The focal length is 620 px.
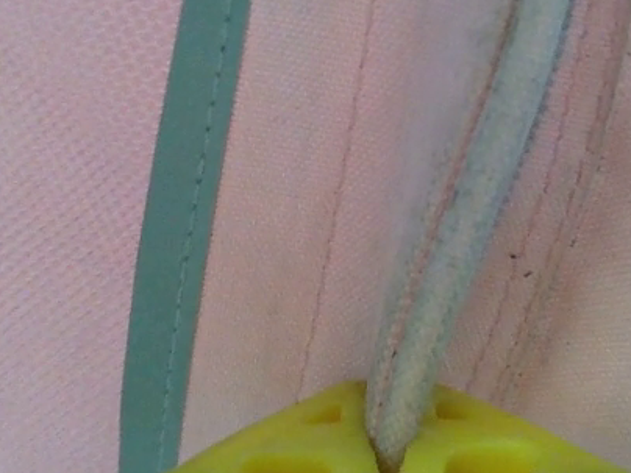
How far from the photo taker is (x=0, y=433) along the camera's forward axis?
11.1cm

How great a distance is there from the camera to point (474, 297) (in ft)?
0.29

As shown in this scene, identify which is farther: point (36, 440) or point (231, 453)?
point (36, 440)

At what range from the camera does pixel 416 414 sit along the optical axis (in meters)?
0.08

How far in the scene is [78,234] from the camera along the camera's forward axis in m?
0.10

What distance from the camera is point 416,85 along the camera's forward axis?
0.08 m

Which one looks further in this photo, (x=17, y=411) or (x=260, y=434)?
(x=17, y=411)

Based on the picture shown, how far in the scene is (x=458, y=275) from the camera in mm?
74

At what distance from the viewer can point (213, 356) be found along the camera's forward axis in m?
0.10

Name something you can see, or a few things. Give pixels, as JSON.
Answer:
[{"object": "green band", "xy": [194, 128]}]

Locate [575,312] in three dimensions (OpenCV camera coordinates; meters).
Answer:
(0.038, 0.011, 0.087)

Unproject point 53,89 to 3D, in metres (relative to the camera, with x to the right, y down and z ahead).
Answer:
(-0.040, -0.023, 0.097)

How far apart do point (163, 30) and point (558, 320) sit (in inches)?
2.84

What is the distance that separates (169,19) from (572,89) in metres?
0.06

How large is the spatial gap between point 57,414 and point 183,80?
0.198 ft

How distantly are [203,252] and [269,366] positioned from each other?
0.02m

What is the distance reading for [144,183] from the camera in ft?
0.32
